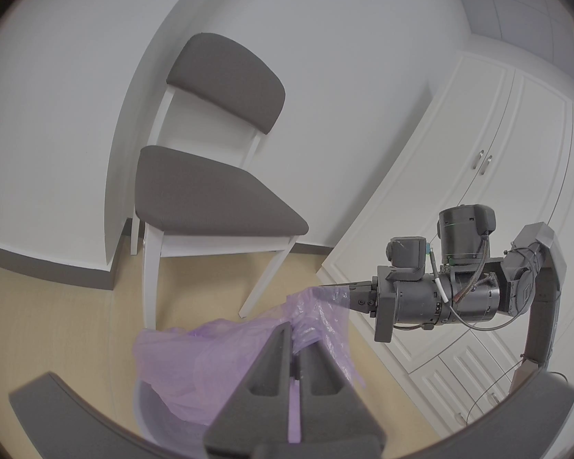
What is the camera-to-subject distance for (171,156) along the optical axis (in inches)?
14.81

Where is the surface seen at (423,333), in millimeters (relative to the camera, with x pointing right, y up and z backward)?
(627, -475, -607)

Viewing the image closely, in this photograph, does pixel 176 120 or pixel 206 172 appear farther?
pixel 176 120

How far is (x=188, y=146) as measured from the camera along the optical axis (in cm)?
56.0

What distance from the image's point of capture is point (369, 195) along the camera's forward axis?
1.271 metres

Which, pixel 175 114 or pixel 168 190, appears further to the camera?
pixel 175 114

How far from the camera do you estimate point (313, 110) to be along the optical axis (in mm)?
692

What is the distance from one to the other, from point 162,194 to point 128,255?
0.543 m

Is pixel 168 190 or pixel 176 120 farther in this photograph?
pixel 176 120

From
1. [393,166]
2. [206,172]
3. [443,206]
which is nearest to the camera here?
[206,172]

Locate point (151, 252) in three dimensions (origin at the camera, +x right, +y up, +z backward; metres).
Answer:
(-0.209, -0.034, -0.232)

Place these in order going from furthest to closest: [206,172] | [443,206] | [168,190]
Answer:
[443,206] → [206,172] → [168,190]

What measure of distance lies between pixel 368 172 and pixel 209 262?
43.63 inches

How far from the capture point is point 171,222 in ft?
0.679

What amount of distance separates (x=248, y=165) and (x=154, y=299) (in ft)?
1.801

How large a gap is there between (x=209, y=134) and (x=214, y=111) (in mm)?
84

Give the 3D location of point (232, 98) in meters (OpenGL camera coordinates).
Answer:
(-0.167, 0.400, -0.456)

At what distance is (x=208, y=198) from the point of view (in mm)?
300

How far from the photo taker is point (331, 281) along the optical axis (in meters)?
1.050

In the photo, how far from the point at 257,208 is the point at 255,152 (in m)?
0.429

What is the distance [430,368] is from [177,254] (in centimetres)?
104.8

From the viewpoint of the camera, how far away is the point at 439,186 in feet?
2.152

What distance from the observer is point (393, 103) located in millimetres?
828
